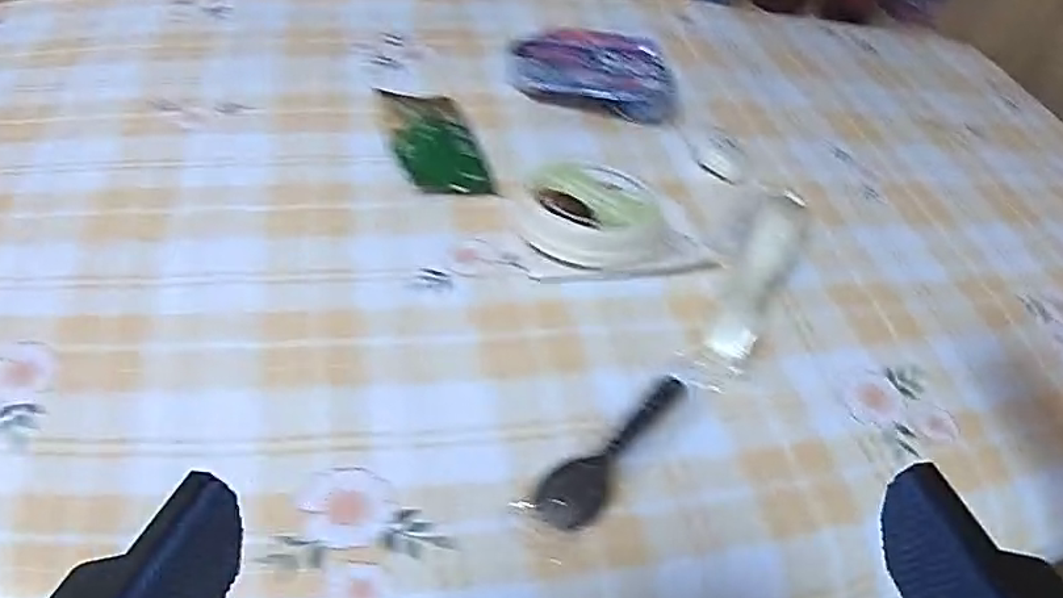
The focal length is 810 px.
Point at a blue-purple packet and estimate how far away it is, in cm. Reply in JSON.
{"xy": [595, 74], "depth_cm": 57.2}
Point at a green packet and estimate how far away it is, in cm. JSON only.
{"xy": [444, 146], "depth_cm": 48.5}
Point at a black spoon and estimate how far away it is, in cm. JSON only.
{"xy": [609, 461], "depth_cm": 34.1}
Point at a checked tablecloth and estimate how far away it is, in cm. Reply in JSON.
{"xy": [103, 291], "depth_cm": 36.7}
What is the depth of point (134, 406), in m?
0.319
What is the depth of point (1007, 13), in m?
0.852
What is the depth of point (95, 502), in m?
0.279
